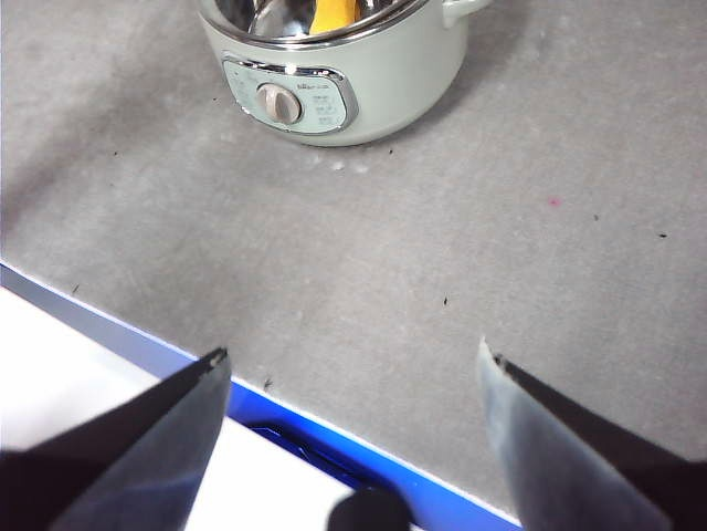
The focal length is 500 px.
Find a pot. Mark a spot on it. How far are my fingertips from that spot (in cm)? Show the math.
Where the fingertips would meet: at (366, 383), depth ≈ 12.3 cm
Pot: at (376, 90), depth ≈ 41.5 cm
Forward = object depth − fingertip depth = 41.5 − 12.3 = 29.2 cm
Right of the fingertips ≈ 1.1 cm
Down from the fingertips ≈ -17.4 cm
Straight-line distance = √(forward² + right² + down²) = √(29.2² + 1.1² + (-17.4)²) = 34.0 cm
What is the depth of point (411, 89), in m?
0.434
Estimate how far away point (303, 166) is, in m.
0.495
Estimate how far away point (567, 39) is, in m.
0.510
